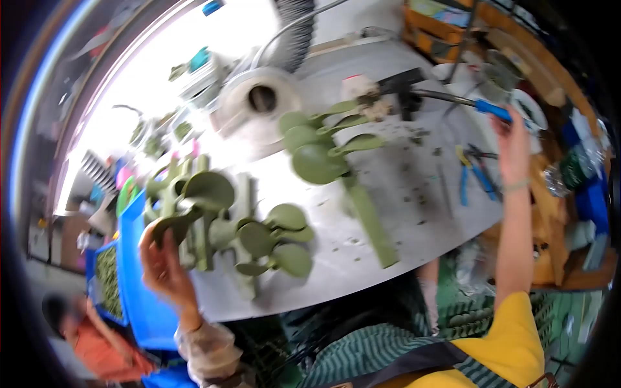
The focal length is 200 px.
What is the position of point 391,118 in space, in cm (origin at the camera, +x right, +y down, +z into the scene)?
(19.2, -22.8, 47.9)

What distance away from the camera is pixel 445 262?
91.8cm

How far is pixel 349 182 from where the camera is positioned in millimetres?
347

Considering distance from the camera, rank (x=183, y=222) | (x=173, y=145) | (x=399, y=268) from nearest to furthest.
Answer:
(x=183, y=222) → (x=399, y=268) → (x=173, y=145)

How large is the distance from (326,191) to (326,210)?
0.048 m

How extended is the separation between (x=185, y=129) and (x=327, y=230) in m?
0.708

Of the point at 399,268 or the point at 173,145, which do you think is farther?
the point at 173,145

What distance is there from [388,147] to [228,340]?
531 mm

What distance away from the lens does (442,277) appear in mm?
946

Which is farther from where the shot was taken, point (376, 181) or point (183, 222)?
point (376, 181)

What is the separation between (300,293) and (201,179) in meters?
0.297

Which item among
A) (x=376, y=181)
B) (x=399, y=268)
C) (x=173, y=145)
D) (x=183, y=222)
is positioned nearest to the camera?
(x=183, y=222)

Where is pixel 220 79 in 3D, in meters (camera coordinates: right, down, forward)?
(-0.404, -0.501, 0.617)

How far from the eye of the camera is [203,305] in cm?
41.2

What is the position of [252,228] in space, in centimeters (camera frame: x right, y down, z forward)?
(-13.2, 4.9, 37.1)

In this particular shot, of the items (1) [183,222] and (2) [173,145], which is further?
(2) [173,145]

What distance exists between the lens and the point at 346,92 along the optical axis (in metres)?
0.514

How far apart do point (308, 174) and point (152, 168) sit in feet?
2.802

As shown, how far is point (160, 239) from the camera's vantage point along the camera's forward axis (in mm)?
194

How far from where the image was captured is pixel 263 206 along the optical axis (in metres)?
0.480

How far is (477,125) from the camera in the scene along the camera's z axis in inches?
16.61

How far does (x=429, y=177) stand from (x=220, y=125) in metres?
0.604

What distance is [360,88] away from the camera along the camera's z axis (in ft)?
1.676
